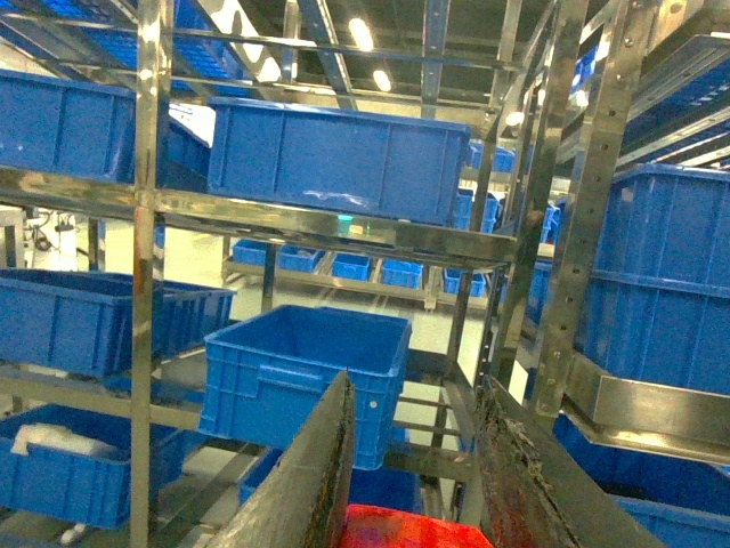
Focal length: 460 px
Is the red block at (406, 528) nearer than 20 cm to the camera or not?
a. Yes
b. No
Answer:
a
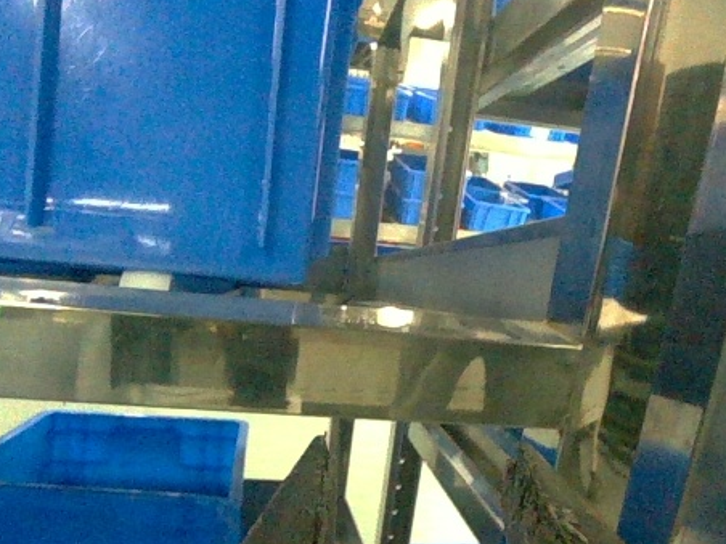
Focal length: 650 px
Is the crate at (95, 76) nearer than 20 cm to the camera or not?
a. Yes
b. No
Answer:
b
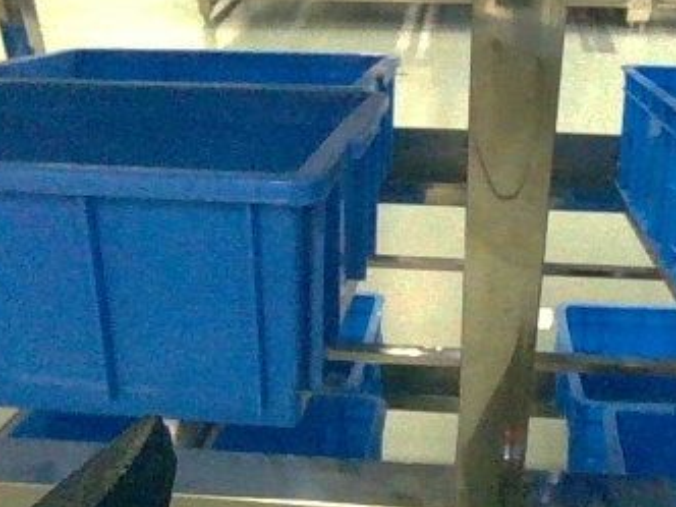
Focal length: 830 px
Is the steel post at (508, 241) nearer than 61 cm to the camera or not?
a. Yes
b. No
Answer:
a
